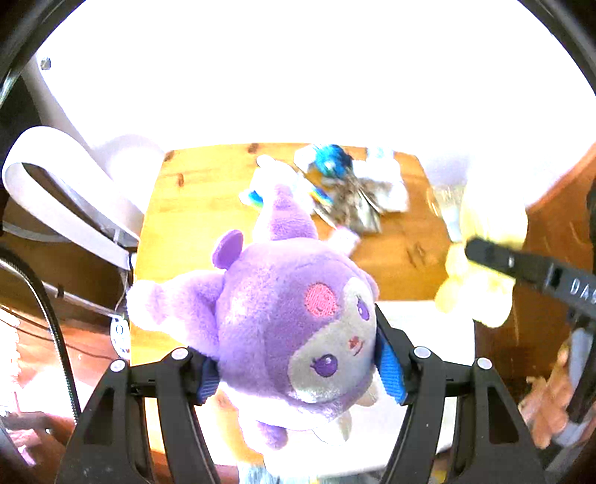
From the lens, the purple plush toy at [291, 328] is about 79 millimeters away.
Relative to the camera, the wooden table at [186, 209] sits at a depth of 377 millimeters.
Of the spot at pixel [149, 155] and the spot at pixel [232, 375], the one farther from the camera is the spot at pixel [149, 155].
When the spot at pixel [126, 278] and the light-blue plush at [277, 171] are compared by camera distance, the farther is the spot at pixel [126, 278].
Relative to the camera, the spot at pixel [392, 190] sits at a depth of 391 millimeters.
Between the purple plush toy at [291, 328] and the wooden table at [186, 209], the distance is 375 millimeters.
